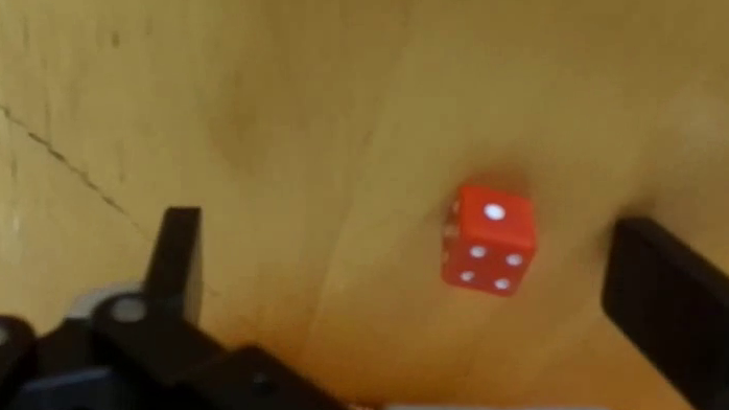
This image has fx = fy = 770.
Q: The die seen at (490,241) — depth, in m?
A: 0.157 meters
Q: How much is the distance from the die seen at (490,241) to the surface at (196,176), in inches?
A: 2.6 inches
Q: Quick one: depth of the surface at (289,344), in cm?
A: 21.0 centimeters
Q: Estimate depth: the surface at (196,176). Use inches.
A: 6.7 inches
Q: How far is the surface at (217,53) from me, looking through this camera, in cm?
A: 14.8 centimeters
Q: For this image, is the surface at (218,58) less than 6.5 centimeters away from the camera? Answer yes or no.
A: no
